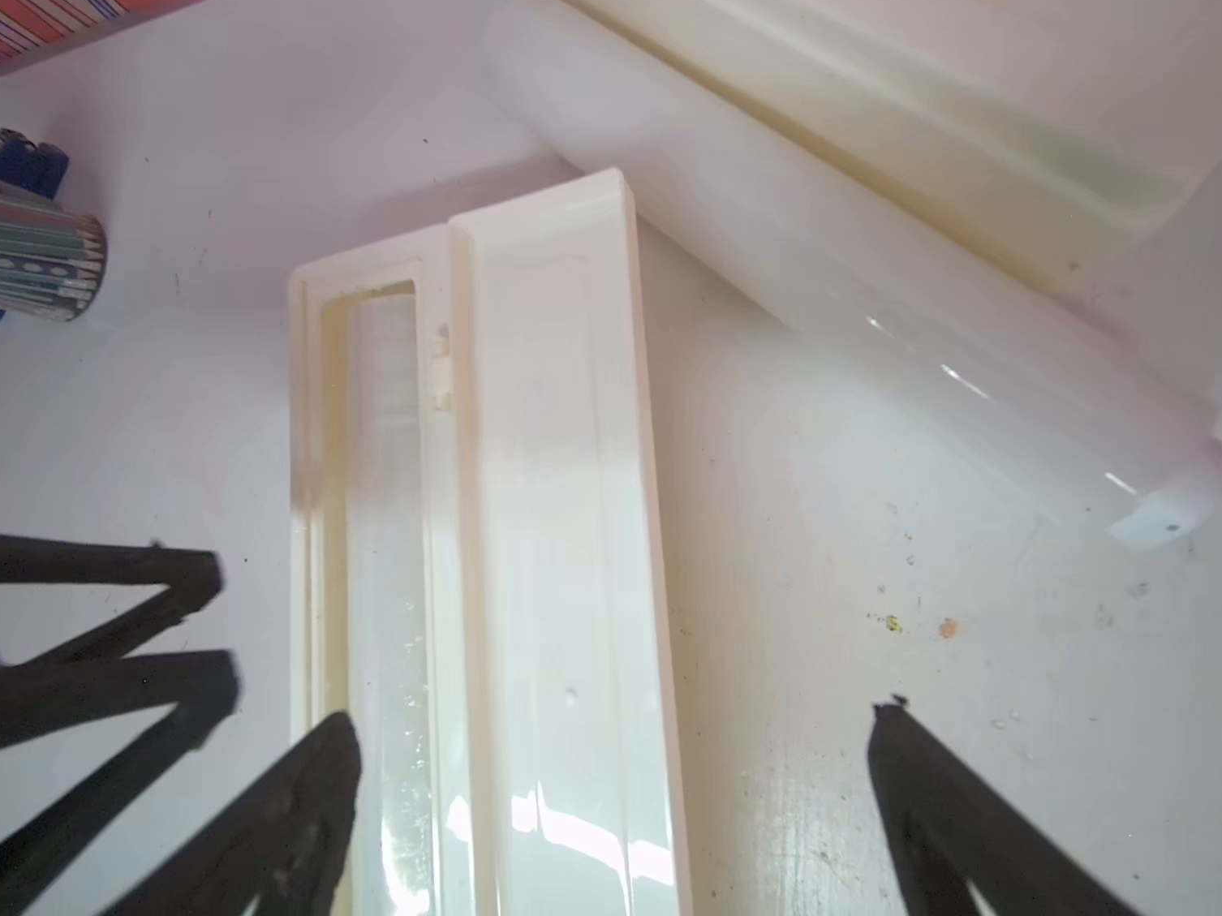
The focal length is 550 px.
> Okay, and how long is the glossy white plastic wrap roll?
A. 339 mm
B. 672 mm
A.
